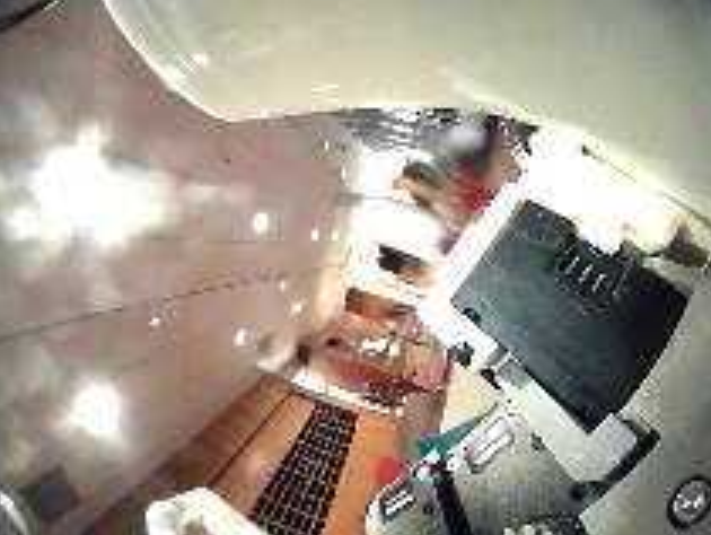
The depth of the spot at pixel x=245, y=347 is 3.50 m.
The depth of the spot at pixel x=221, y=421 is 3.00 m.
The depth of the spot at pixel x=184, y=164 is 2.02 m.
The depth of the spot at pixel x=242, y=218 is 2.96 m.
